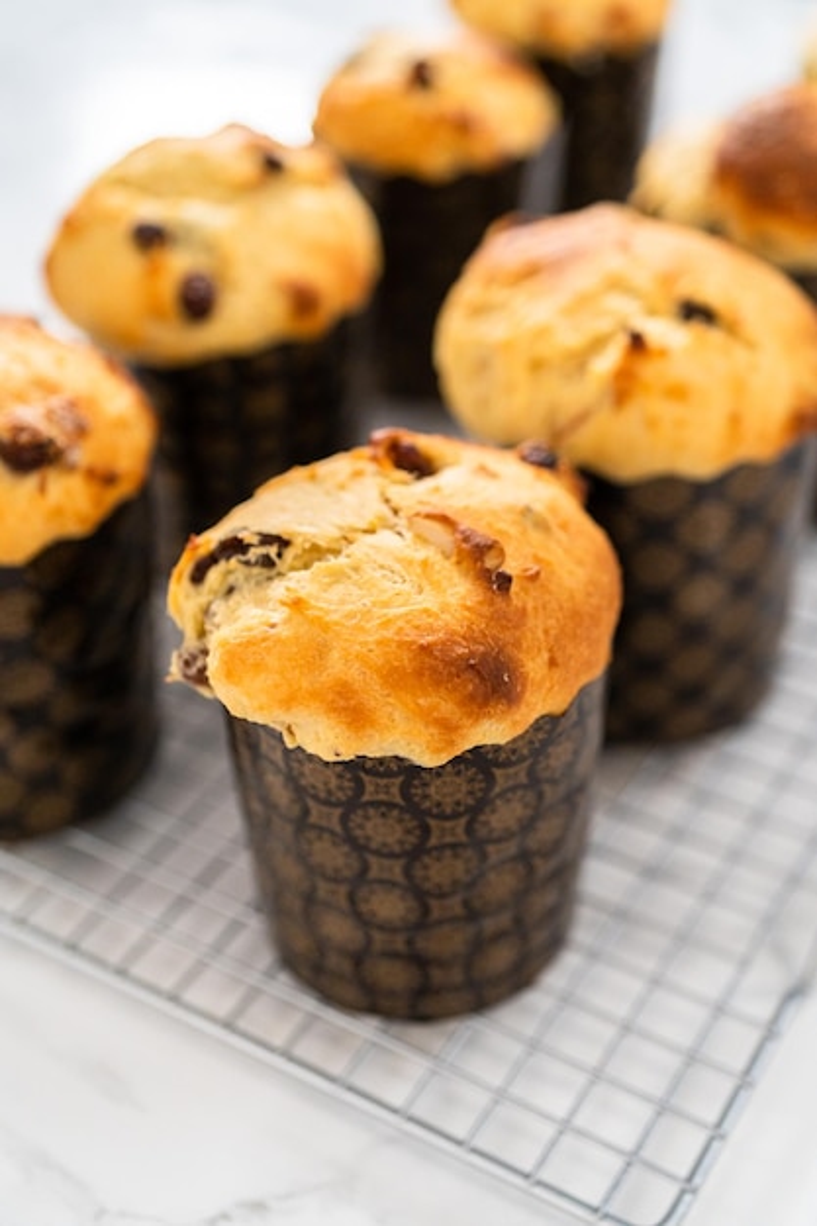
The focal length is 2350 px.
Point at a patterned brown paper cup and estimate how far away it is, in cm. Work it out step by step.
Position in the image: (422, 862)
Endpoints: (261, 890), (586, 827)
Apparent span = √((586 - 261)² + (890 - 827)²) = 331 px
Actual span ≈ 6.5 cm
Distance = focal length × actual span / apparent span = 2350 × 6.5 / 331 = 46.1 cm
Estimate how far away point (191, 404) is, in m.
0.555
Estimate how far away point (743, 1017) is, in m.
0.480
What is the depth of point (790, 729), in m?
0.556
